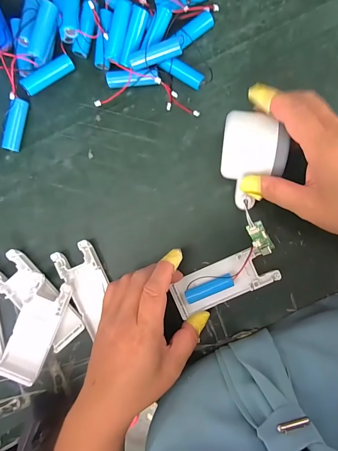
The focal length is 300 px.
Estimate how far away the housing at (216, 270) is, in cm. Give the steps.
Opposite edges: (179, 312), (278, 270)
Actual span ≈ 10.8 cm
Span in the image = √((278 − 179)² + (312 − 270)²) = 108 px
Distance = focal length × actual span ÷ span in the image = 300 × 10.8 ÷ 108 = 30.0 cm
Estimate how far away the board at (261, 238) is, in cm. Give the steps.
Opposite edges: (255, 222), (266, 255)
Actual span ≈ 3.2 cm
Span in the image = √((266 − 255)² + (255 − 222)²) = 35 px
Distance = focal length × actual span ÷ span in the image = 300 × 3.2 ÷ 35 = 27.4 cm
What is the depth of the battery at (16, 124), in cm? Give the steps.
Opposite edges: (20, 98), (8, 151)
Actual span ≈ 5.2 cm
Span in the image = √((20 − 8)² + (151 − 98)²) = 54 px
Distance = focal length × actual span ÷ span in the image = 300 × 5.2 ÷ 54 = 28.9 cm
